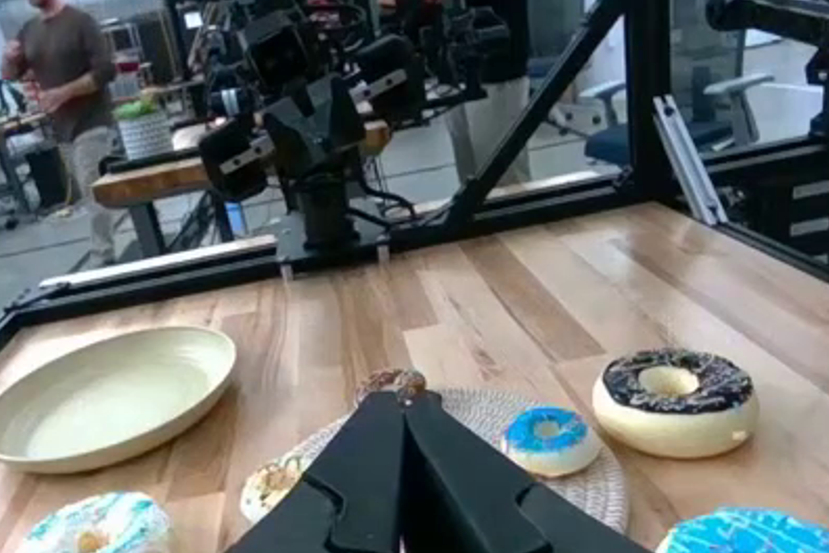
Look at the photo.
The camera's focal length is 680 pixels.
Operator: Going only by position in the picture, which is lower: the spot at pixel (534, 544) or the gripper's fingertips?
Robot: The spot at pixel (534, 544) is lower in the picture.
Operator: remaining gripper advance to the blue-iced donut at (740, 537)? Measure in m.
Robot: Ignoring sideways offset, the blue-iced donut at (740, 537) is ahead of the fingertips along the approach axis by 0.134 m.
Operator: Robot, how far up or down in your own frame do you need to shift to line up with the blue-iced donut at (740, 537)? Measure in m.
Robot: The up/down offset of the blue-iced donut at (740, 537) from the tool axis, in the tool frame, is 0.128 m down.
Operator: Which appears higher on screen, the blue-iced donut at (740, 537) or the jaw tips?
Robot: The jaw tips are higher in the photo.
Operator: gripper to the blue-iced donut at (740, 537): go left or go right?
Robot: In this image, the blue-iced donut at (740, 537) sits on the gripper's right.
